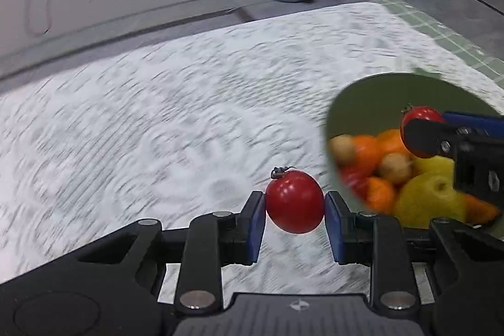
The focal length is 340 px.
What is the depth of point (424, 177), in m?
0.264
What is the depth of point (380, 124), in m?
0.359
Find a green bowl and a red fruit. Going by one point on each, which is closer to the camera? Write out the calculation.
Green bowl: at (369, 107), depth ≈ 34.3 cm
Red fruit: at (295, 200), depth ≈ 14.6 cm
Comparison: 14.6 < 34.3
Closer to the camera: red fruit
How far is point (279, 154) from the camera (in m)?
0.358
